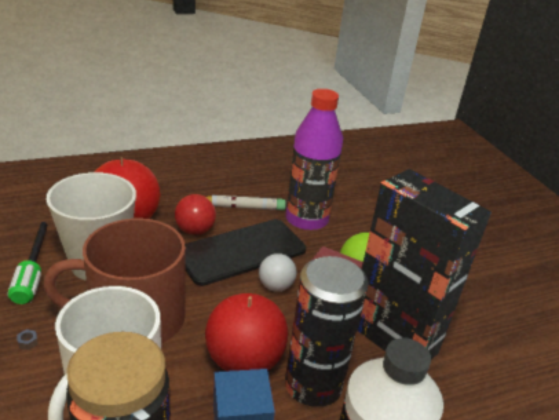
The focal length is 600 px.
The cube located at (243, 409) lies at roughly 455 millimeters from the camera.
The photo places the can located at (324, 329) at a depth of 456 millimeters.
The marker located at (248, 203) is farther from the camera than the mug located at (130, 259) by 153 millimeters.
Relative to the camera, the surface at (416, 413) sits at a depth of 389 millimeters.
